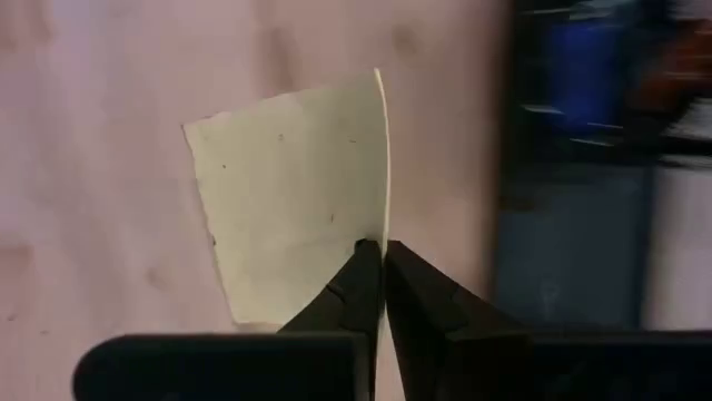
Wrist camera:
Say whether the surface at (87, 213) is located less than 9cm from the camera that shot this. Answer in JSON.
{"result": false}
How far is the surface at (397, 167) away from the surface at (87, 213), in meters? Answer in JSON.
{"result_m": 0.168}
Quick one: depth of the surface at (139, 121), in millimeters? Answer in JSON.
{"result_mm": 186}
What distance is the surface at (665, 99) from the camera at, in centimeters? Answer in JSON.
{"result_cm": 19.1}
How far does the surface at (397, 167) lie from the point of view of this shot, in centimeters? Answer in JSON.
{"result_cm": 20.5}
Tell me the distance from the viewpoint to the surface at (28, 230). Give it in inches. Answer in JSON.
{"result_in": 7.4}
